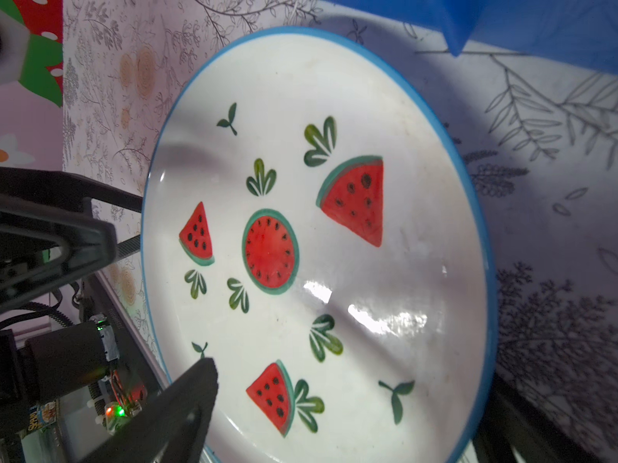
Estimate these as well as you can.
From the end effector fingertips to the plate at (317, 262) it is 4 cm.
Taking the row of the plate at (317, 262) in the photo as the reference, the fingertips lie below it.
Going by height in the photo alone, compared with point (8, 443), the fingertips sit higher.
